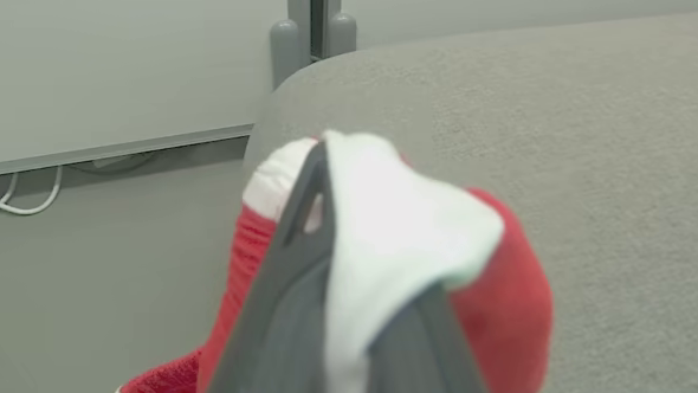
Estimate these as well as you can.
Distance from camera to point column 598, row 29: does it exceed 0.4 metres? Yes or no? Yes
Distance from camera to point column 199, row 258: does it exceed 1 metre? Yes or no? No
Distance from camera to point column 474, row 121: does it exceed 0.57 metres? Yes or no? No
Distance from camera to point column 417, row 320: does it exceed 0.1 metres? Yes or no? No
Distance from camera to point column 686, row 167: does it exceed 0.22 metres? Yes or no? Yes
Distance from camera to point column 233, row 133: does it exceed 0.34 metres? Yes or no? Yes
